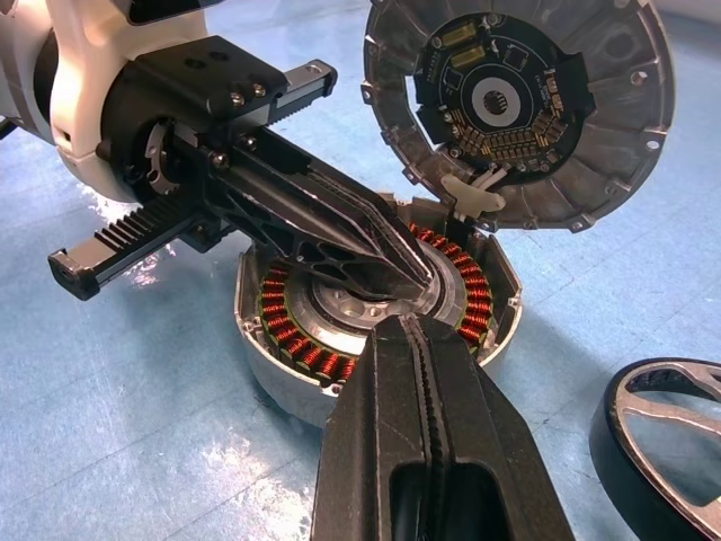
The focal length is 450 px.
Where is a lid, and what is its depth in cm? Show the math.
Location: (534, 123)
Endpoints: (376, 116), (671, 116)
Size in pixels = 671 - 376 = 295 px
Actual size: about 9.0 cm
Distance from the camera = focal length * actual size / size in pixels = 450 * 9.0 / 295 = 13.7 cm
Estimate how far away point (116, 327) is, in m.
0.17
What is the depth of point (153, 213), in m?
0.14
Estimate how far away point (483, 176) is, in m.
0.15
